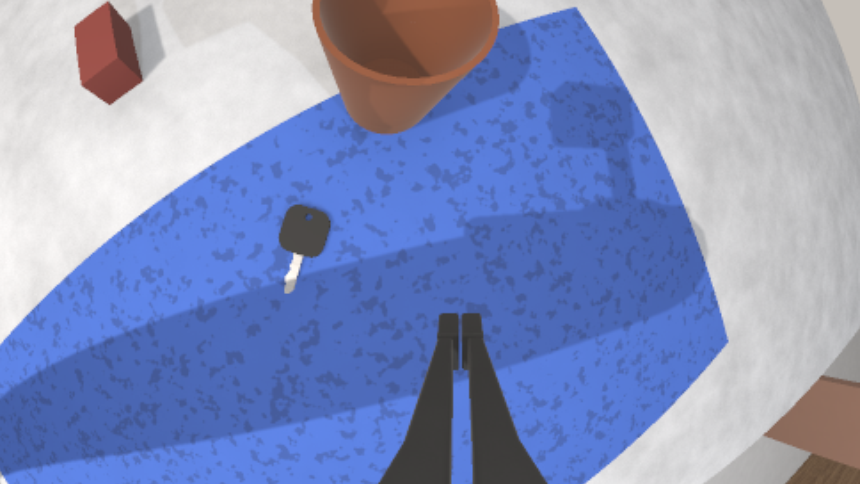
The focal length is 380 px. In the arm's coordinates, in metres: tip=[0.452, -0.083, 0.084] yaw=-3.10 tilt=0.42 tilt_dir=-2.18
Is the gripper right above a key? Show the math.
Key: at (302, 237)
Spot straight below the gripper: (420, 302)
Offset right in the picture ≈ -0.068 m
Offset up in the picture ≈ 0.040 m
Picture right, in the arm's axes = (cos(yaw), sin(yaw)) = (cos(-3.10), sin(-3.10)) = (-0.999, -0.042)
Picture up, in the arm's axes = (-sin(yaw), cos(yaw)) = (0.042, -0.999)
Move = offset right · picture right + offset up · picture up = -0.068 · (-0.999, -0.042) + 0.040 · (0.042, -0.999) = (0.070, -0.037) m
New position = tip + move = (0.452, -0.083) + (0.070, -0.037) = (0.522, -0.120) m
Length of the move = √(0.070² + (-0.037)²) = 0.079 m
Lined up (within 0.02 m)? 0.079 ≥ 0.02, so no
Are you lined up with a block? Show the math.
Block: at (107, 54)
Spot straight below the gripper: (420, 302)
Offset right in the picture ≈ -0.203 m
Offset up in the picture ≈ 0.153 m
Picture right, in the arm's axes = (cos(yaw), sin(yaw)) = (cos(-3.10), sin(-3.10)) = (-0.999, -0.042)
Picture up, in the arm's axes = (-sin(yaw), cos(yaw)) = (0.042, -0.999)
Move = offset right · picture right + offset up · picture up = -0.203 · (-0.999, -0.042) + 0.153 · (0.042, -0.999) = (0.209, -0.144) m
New position = tip + move = (0.452, -0.083) + (0.209, -0.144) = (0.661, -0.227) m
Length of the move = √(0.209² + (-0.144)²) = 0.254 m
Lined up (within 0.02 m)? 0.254 ≥ 0.02, so no
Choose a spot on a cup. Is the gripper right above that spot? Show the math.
Cup: at (402, 29)
Spot straight below the gripper: (420, 302)
Offset right in the picture ≈ -0.016 m
Offset up in the picture ≈ 0.156 m
Picture right, in the arm's axes = (cos(yaw), sin(yaw)) = (cos(-3.10), sin(-3.10)) = (-0.999, -0.042)
Picture up, in the arm's axes = (-sin(yaw), cos(yaw)) = (0.042, -0.999)
Move = offset right · picture right + offset up · picture up = -0.016 · (-0.999, -0.042) + 0.156 · (0.042, -0.999) = (0.023, -0.155) m
New position = tip + move = (0.452, -0.083) + (0.023, -0.155) = (0.475, -0.238) m
Length of the move = √(0.023² + (-0.155)²) = 0.157 m
Lined up (within 0.02 m)? 0.157 ≥ 0.02, so no
